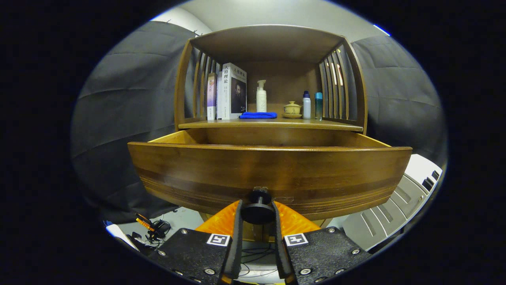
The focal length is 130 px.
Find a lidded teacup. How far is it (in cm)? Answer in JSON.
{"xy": [292, 109], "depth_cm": 49.8}
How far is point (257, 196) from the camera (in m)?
0.136
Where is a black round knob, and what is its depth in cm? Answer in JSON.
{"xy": [257, 209], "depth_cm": 11.1}
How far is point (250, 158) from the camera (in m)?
0.133
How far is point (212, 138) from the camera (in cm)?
43.7
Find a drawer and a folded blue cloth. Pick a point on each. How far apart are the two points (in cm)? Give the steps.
Drawer: at (269, 170), depth ≈ 13.4 cm
Folded blue cloth: at (257, 115), depth ≈ 48.9 cm
Gap across the image ≈ 17.2 cm
Depth gap = 48.9 - 13.4 = 35.5 cm
Total distance = √(gap across the image² + depth gap²) = √(17.2² + 35.5²) = 39.4 cm
